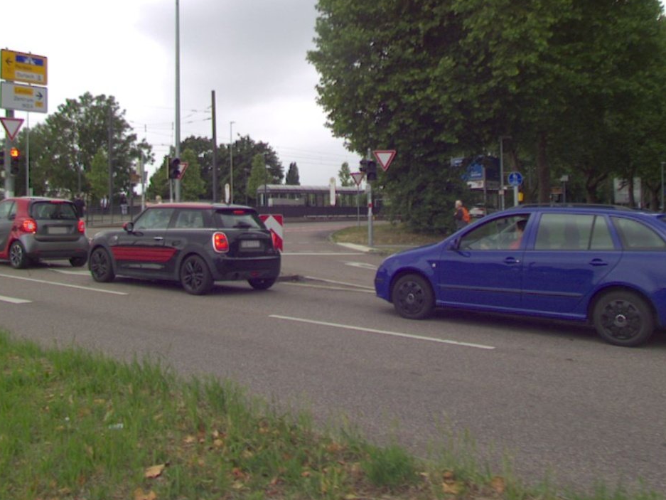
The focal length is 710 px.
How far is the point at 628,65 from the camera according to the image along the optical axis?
37.9 metres

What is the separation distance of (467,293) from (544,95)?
2687cm

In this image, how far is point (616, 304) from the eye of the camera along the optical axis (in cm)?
759

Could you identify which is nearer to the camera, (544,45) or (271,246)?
(271,246)

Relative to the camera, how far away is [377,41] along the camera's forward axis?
93.3 ft

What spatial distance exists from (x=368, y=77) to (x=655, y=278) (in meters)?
22.4

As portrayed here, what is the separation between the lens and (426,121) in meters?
29.9

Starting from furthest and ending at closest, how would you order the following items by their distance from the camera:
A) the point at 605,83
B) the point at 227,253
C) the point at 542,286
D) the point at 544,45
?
the point at 605,83, the point at 544,45, the point at 227,253, the point at 542,286

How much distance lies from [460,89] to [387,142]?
3839 mm

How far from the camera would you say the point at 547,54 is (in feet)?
91.1

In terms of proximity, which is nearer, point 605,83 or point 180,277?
point 180,277

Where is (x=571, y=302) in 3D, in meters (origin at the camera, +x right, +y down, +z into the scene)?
(2.52, 0.53, 7.85)

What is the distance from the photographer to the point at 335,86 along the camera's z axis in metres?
29.5

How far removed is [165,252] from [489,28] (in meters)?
18.2

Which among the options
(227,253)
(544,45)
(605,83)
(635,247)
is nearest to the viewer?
(635,247)

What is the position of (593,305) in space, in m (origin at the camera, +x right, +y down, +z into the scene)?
(2.74, 0.55, 7.84)

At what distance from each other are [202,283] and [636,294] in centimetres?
606

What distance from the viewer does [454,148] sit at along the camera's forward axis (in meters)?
30.1

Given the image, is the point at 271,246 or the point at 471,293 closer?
the point at 471,293

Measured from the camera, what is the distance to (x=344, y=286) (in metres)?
13.0

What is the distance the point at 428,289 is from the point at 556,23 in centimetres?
2200

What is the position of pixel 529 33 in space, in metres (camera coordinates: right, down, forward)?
(7.88, -8.49, 28.59)

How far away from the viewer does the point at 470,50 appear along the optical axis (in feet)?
90.4
